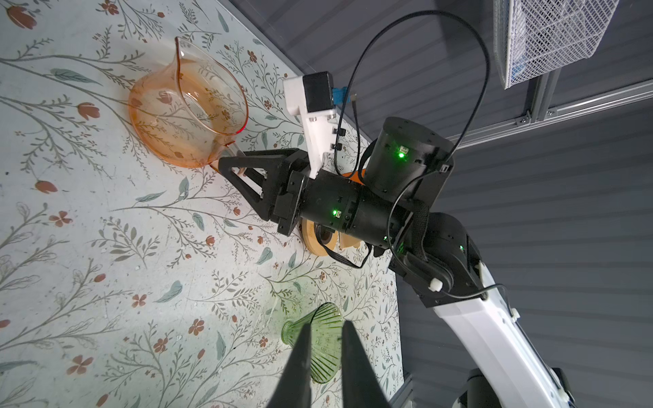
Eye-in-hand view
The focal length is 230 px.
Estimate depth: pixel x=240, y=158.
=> ~0.242 meters
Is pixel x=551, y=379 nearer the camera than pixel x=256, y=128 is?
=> yes
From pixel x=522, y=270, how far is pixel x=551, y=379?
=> ~0.505 meters
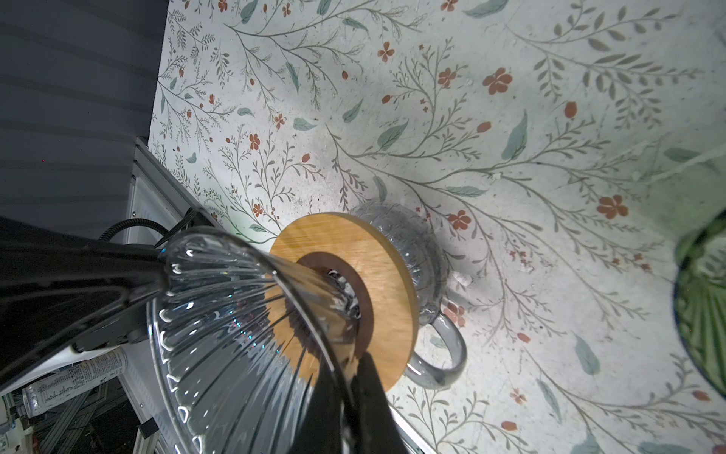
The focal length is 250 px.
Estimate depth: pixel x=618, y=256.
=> ~0.159 meters
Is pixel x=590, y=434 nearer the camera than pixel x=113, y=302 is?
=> no
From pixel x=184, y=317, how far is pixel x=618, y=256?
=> ~0.248 meters
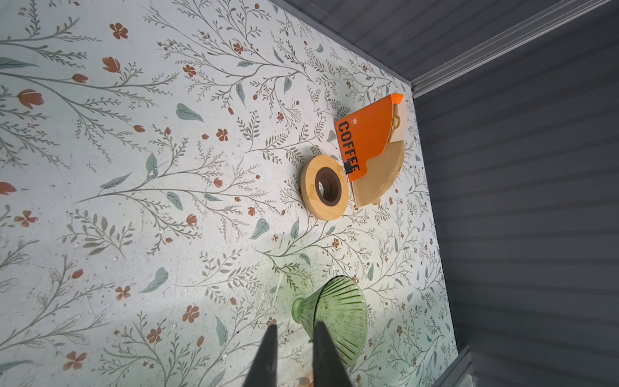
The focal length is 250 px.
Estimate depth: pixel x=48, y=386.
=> ~0.179 meters
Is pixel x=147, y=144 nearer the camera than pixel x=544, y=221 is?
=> yes
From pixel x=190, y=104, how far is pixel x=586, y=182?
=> ~0.779 meters
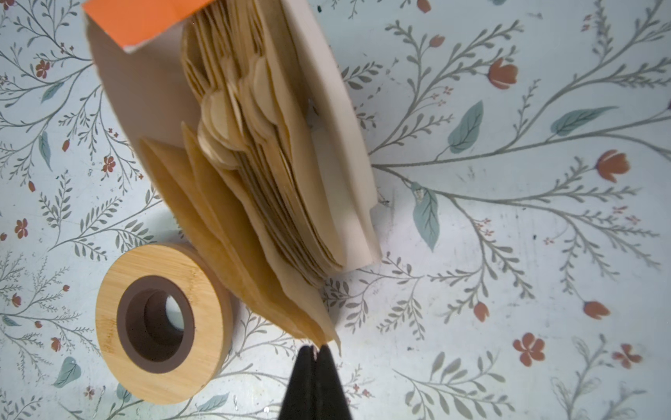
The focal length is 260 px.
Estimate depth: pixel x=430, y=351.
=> ~0.168 meters
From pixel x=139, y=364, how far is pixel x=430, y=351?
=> ~0.191 meters
